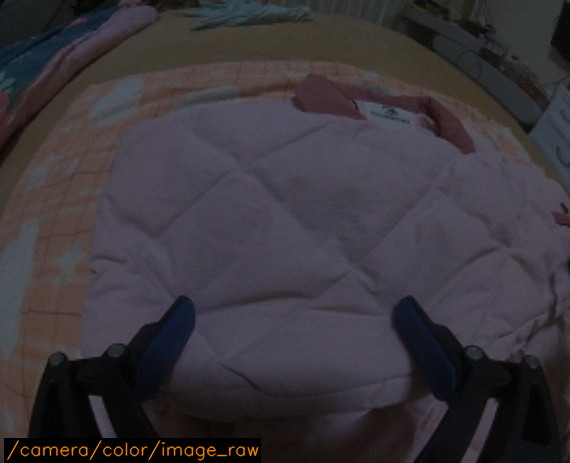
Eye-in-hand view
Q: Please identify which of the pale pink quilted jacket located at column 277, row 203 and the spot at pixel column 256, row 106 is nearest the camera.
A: the pale pink quilted jacket located at column 277, row 203
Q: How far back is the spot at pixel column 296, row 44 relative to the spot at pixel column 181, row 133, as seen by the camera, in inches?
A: 12.5 in
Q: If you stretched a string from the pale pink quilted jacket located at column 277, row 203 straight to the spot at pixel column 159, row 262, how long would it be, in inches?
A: 2.5 in
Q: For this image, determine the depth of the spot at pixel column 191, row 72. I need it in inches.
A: 12.6 in
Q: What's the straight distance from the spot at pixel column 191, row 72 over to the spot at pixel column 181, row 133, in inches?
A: 11.4 in
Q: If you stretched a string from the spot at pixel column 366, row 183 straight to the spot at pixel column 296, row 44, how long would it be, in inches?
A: 20.7 in
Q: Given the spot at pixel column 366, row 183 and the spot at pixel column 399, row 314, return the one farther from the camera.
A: the spot at pixel column 366, row 183
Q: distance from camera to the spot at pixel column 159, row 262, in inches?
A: 4.2 in
